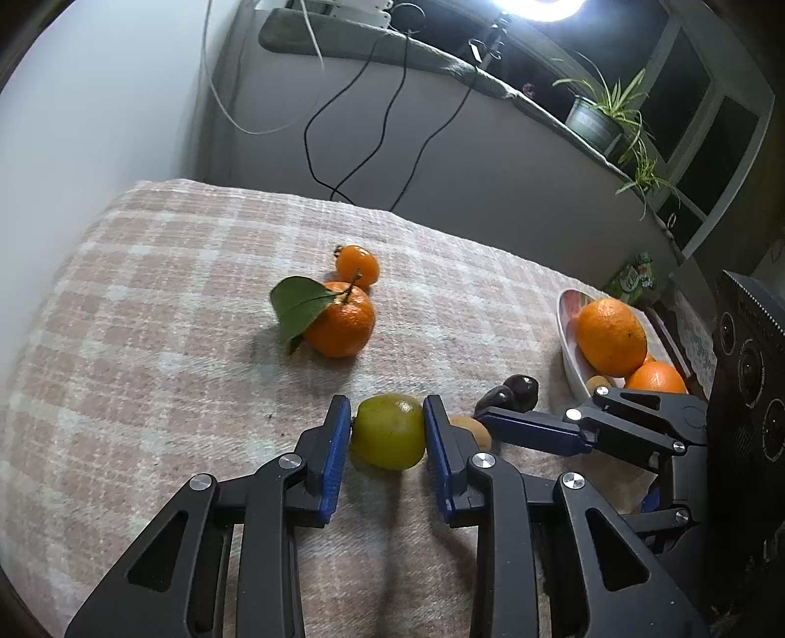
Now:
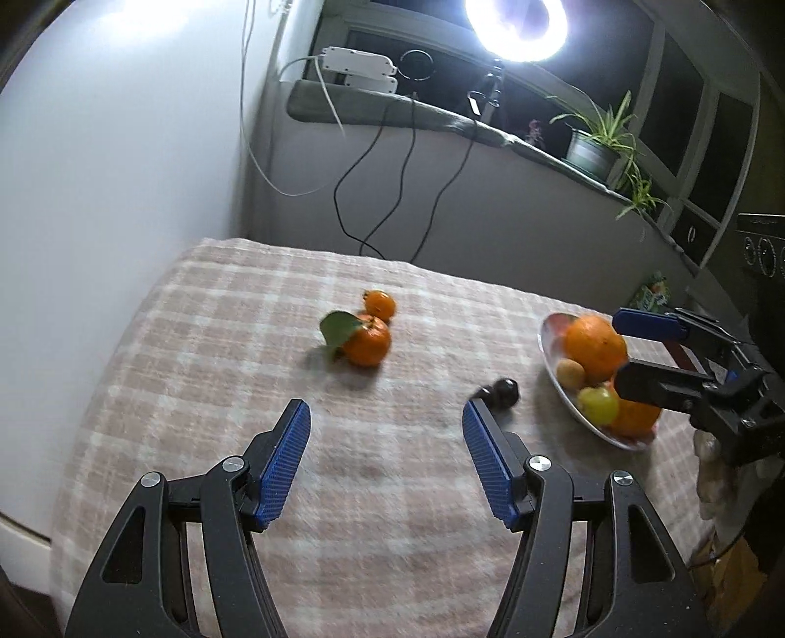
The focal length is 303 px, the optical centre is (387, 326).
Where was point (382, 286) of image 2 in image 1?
[359, 240]
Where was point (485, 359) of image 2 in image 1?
[492, 345]
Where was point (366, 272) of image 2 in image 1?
[339, 221]
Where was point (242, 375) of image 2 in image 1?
[159, 375]
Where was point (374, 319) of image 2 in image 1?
[351, 289]
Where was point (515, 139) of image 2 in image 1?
[518, 93]
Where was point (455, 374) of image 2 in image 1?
[457, 366]
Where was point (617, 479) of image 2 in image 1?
on the gripper
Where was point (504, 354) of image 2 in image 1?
[512, 337]
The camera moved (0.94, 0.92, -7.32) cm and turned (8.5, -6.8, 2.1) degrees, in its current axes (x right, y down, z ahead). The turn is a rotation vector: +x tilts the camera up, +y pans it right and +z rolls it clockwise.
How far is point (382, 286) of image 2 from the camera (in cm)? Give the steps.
In image 1: (359, 240)
Lens distortion: small
Without the rotation = (359, 240) rotated by (-8.5, 6.8, -2.1) degrees = (393, 288)
Shift in x = 393 - 382 = 11 px
Pixels from centre = 393 - 387 = 6 px
Depth = (focal length * move right - pixels from centre * move ahead) / shift = (303 * 0.94 - 6 * (-7.32)) / 11 = (284.82 - (-43.92)) / 11 = 328.74 / 11 = 29.9 cm
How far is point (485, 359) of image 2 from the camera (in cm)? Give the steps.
In image 1: (492, 345)
Lens distortion: small
Without the rotation = (492, 345) rotated by (-8.5, 6.8, -2.1) degrees = (538, 388)
Shift in x = 538 - 485 = 53 px
Pixels from centre = 538 - 387 = 151 px
Depth = (focal length * move right - pixels from centre * move ahead) / shift = (303 * 0.94 - 151 * (-7.32)) / 53 = (284.82 - (-1105.32)) / 53 = 1390.14 / 53 = 26.2 cm
